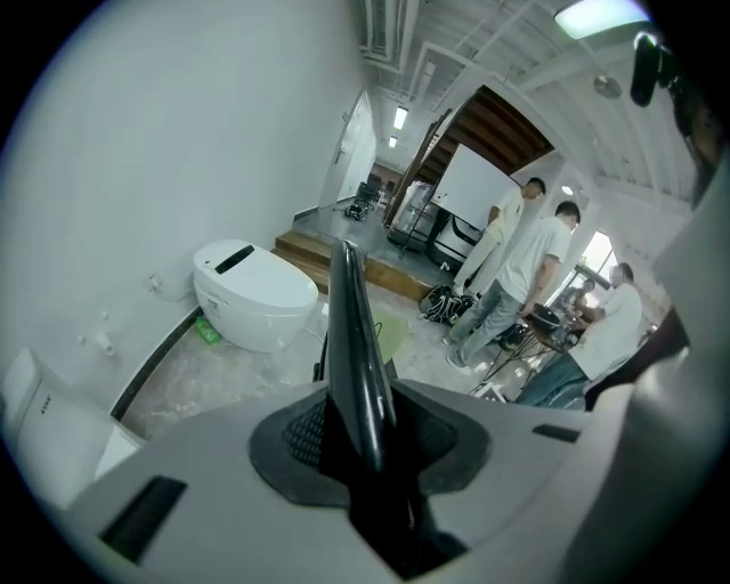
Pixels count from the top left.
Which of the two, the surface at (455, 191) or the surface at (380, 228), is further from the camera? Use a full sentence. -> Of the surface at (455, 191) and the surface at (380, 228), the one sitting further away is the surface at (380, 228).
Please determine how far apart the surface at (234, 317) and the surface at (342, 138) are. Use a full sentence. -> The distance separating the surface at (234, 317) and the surface at (342, 138) is roughly 292 centimeters.
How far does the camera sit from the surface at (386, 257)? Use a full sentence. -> The range from the camera to the surface at (386, 257) is 220 centimeters.
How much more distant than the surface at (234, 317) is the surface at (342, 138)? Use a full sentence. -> Along the viewing axis, the surface at (342, 138) lies beyond the surface at (234, 317) by 142 centimeters.
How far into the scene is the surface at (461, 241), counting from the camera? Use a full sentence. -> In this image, the depth of the surface at (461, 241) is roughly 256 centimeters.
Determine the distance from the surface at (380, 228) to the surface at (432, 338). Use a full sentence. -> A straight line from the surface at (380, 228) to the surface at (432, 338) would be 241 centimeters long.
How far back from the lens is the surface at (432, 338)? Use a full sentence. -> The depth of the surface at (432, 338) is 174 centimeters.
